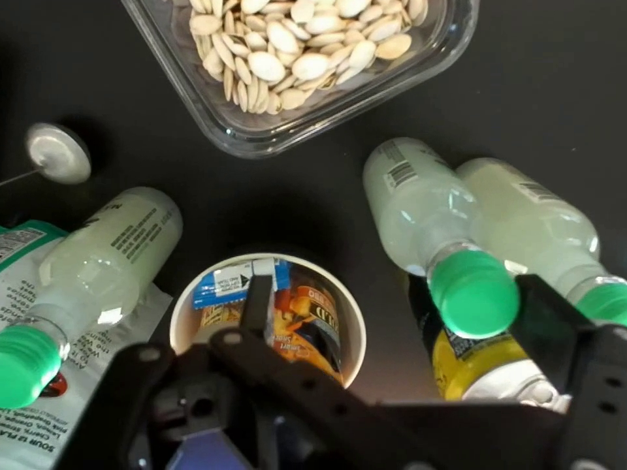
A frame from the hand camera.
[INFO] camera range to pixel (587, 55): 28.3cm
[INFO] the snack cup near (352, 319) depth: 27.8cm
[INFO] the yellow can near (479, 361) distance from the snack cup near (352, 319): 9.5cm
